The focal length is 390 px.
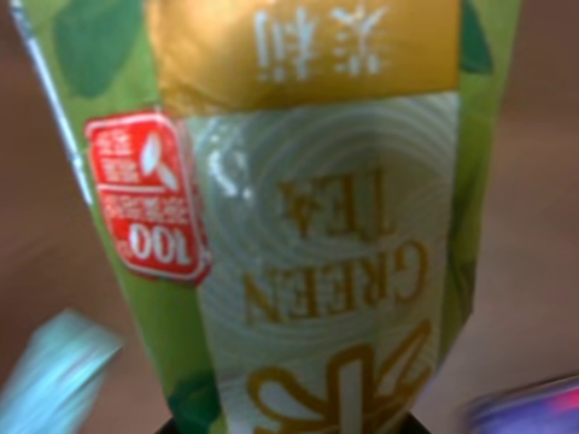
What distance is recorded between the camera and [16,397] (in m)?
0.393

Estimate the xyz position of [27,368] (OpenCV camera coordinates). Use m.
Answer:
(-0.276, 0.159, 0.411)

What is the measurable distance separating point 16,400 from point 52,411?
43mm

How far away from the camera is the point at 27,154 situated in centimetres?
51.3

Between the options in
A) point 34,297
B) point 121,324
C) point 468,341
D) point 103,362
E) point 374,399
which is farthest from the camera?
point 34,297

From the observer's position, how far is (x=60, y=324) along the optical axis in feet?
1.404

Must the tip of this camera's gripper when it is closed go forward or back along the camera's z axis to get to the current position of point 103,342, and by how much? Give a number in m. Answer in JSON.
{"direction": "forward", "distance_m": 0.309}

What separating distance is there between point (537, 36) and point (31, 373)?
58.9 cm

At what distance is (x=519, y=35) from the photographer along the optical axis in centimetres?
35.4

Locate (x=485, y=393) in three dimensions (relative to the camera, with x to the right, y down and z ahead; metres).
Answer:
(0.175, 0.158, 0.346)

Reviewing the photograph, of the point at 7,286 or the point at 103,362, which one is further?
the point at 7,286

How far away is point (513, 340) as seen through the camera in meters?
0.354

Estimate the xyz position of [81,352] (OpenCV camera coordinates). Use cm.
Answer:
(-21.1, 13.8, 39.7)

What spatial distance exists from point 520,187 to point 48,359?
0.510 m

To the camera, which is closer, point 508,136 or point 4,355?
point 508,136

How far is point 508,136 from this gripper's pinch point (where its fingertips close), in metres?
0.408

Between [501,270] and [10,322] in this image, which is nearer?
[501,270]

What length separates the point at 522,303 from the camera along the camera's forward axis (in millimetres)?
361

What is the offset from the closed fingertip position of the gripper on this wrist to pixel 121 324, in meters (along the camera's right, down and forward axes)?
(-0.182, 0.082, 0.329)

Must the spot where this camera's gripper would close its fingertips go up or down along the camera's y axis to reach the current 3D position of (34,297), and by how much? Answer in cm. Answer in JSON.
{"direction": "down", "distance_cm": 5.8}

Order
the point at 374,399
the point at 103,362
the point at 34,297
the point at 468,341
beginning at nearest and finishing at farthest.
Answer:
the point at 374,399
the point at 468,341
the point at 103,362
the point at 34,297

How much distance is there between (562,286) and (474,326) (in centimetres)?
9.0

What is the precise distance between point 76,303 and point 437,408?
390 millimetres

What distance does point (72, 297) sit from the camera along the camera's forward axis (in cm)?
44.2

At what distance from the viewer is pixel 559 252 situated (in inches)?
14.49

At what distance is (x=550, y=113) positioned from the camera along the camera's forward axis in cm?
40.8

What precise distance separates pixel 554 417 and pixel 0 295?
1.903ft
